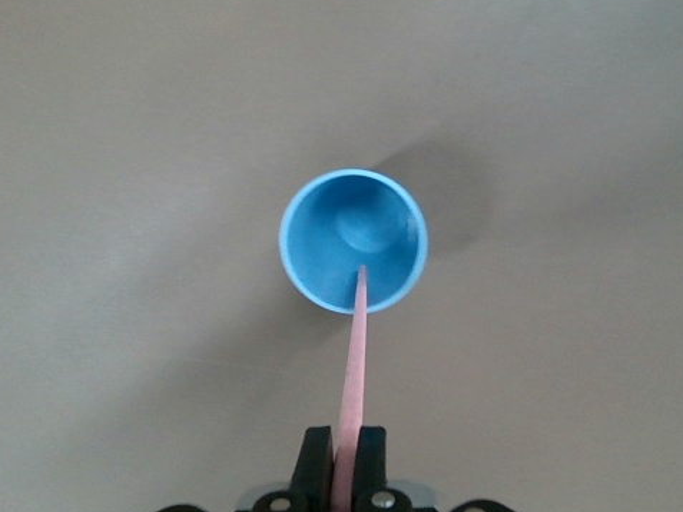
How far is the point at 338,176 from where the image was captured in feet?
0.982

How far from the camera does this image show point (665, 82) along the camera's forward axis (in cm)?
35.2

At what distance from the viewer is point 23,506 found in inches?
19.70

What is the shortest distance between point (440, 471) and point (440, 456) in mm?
13

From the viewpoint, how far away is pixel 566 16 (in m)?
0.354

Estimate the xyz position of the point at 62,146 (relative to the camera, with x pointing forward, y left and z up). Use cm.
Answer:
(42.6, 20.7, 8.2)

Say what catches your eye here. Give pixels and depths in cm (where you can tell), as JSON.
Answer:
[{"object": "blue cup", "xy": [352, 238], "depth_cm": 39.0}, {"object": "chopstick", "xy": [355, 369]}]

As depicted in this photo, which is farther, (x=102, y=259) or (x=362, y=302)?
(x=102, y=259)

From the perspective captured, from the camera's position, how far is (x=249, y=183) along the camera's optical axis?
410 mm

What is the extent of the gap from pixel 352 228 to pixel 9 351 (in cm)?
30.6

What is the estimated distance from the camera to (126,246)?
17.14 inches

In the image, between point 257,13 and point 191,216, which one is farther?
point 191,216

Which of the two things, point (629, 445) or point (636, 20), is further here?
point (629, 445)

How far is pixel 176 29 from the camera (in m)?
0.395

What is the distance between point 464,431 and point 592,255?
166 mm

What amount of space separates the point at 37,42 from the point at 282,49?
180 mm

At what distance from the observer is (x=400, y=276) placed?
0.314m

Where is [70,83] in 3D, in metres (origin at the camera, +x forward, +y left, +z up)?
(0.415, 0.196, 0.125)
